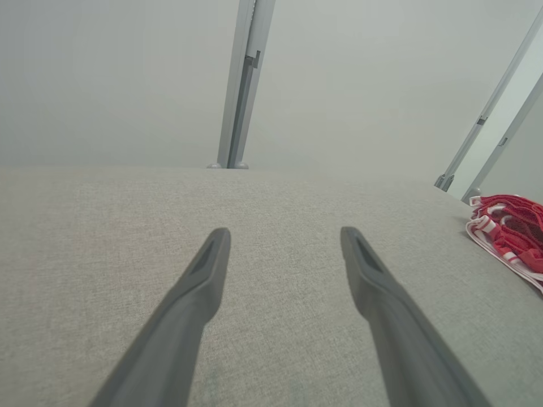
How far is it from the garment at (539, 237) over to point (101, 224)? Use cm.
About 47 centimetres.
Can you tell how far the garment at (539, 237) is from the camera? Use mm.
About 312 millimetres.
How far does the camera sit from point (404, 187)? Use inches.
About 20 inches.
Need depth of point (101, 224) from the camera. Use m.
About 0.23 metres.
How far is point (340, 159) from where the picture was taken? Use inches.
About 34 inches.
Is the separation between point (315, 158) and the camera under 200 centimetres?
Yep.
